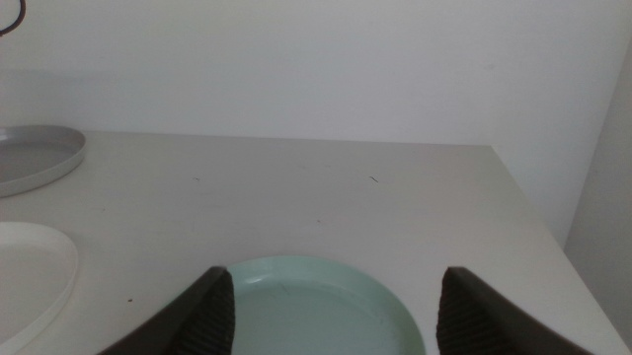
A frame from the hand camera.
Question: The white bowl seen at <29, 271> is on the left or the right of the end effector?
Answer: left

Question: pointing at the pale mint green bowl seen at <316, 306>: required horizontal and vertical move
[cm] No need to be exact. Spell it out.
Answer: one centimetre to the left; fourteen centimetres down

Question: Looking down the gripper's axis, how far ahead of the tips is the white bowl seen at <29, 271>? [cm] No need to be exact. Spell it out.
Answer: twenty-three centimetres

